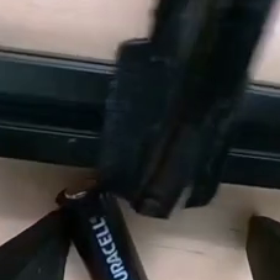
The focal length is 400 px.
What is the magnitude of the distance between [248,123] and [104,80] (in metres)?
0.033

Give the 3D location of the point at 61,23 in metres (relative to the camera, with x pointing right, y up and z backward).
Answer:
(-0.016, 0.023, -0.082)

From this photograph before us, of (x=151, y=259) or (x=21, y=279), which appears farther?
(x=151, y=259)

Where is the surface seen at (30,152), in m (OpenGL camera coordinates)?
(-0.024, -0.003, -0.087)

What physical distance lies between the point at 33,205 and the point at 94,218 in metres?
0.016

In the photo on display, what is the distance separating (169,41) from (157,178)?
0.088 ft

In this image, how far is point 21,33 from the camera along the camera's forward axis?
0.082 metres

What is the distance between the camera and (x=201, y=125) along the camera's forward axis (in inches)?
3.02

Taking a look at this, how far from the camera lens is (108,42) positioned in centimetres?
8.4

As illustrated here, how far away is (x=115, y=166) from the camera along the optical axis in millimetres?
84

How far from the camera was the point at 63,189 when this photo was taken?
9.3cm

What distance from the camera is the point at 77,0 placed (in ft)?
0.265

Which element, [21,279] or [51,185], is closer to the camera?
[21,279]

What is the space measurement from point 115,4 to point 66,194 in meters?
0.043

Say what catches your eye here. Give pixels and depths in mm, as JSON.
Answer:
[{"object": "battery", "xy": [115, 268], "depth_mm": 92}]

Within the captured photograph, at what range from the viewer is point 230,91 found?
2.94 inches

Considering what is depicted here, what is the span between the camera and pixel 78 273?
10.1 cm
